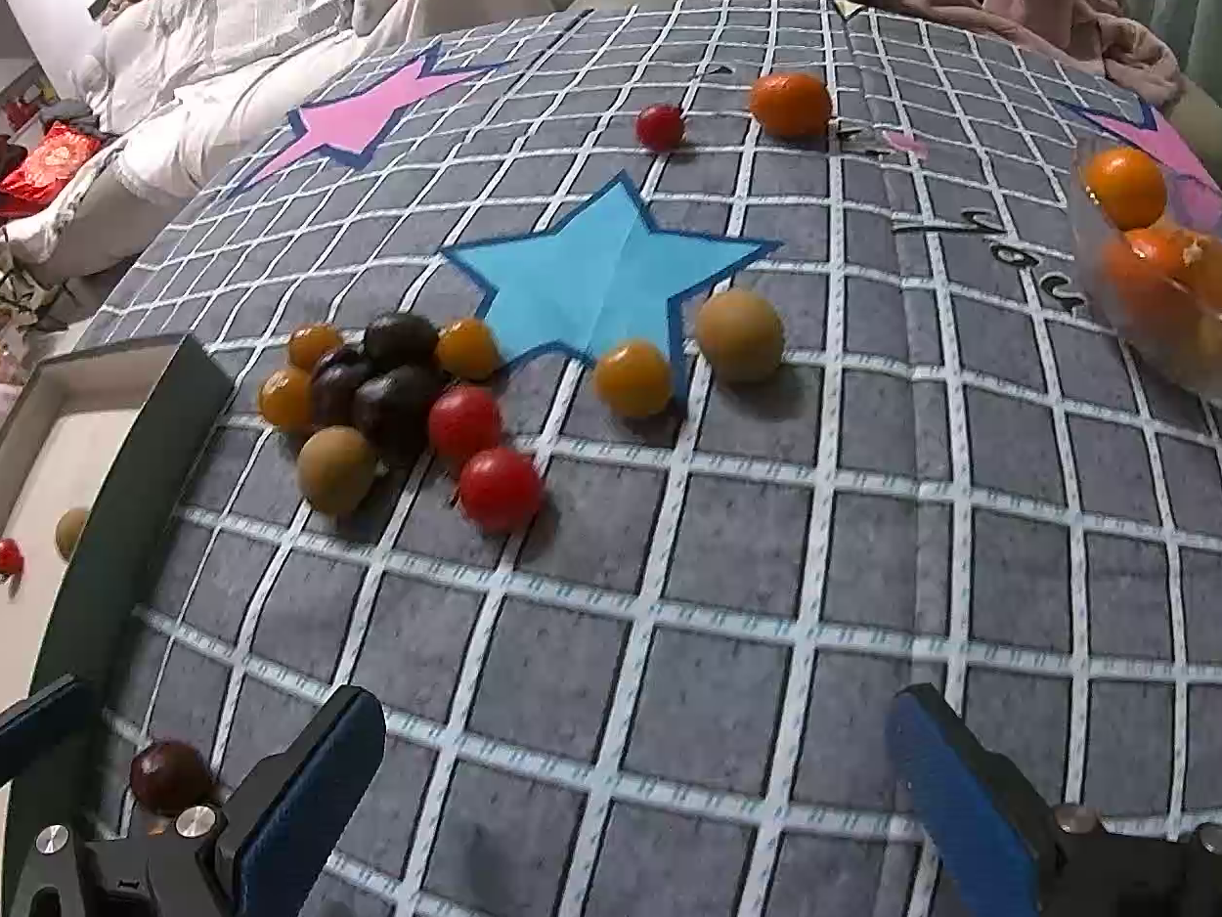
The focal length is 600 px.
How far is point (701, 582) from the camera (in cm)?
14.6
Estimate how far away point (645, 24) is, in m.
0.340
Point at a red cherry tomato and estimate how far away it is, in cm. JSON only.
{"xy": [499, 482], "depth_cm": 14.8}
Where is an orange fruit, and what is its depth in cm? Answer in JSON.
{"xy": [792, 107], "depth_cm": 21.4}
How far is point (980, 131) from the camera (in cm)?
23.0
